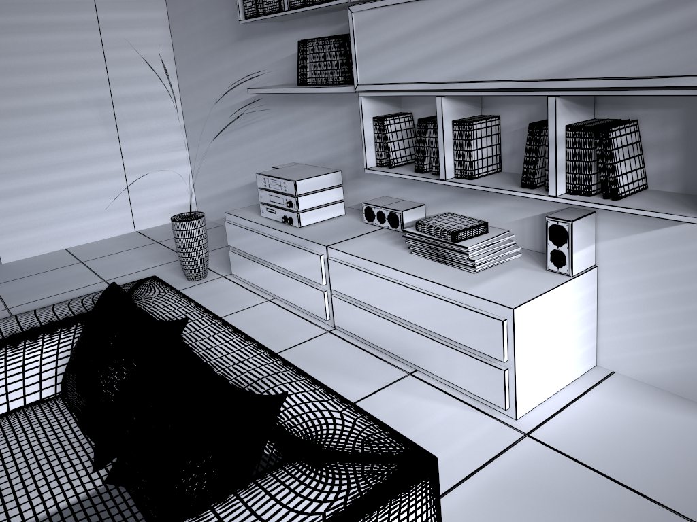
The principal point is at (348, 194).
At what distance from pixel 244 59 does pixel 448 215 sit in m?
2.29

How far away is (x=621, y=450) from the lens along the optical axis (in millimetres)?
2023

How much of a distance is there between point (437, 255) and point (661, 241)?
879 millimetres

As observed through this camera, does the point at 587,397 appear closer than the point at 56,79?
Yes

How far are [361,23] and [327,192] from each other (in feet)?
3.33

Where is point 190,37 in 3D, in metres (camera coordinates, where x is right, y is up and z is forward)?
(-1.33, 1.32, 5.04)

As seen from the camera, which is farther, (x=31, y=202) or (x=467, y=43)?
(x=31, y=202)

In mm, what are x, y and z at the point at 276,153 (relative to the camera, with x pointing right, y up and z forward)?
(-516, 291, 4311)

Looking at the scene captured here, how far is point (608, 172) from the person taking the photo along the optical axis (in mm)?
2088

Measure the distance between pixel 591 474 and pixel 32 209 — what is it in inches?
177

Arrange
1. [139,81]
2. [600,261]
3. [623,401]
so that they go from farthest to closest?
[139,81] → [600,261] → [623,401]

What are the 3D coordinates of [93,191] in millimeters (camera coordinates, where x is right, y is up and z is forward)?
(-2171, 26, 5109)

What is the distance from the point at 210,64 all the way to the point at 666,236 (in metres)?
3.69

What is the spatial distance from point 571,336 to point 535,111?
3.05 feet

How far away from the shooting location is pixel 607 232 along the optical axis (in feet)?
7.83

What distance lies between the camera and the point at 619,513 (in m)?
1.76

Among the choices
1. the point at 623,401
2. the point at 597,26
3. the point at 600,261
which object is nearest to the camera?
the point at 597,26

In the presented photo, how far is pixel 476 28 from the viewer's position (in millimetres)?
2314

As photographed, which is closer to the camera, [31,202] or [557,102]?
[557,102]

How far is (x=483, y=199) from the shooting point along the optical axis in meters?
2.86

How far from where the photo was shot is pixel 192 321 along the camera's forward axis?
203 centimetres

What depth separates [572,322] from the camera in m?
2.39

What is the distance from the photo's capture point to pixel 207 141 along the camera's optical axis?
17.0 feet
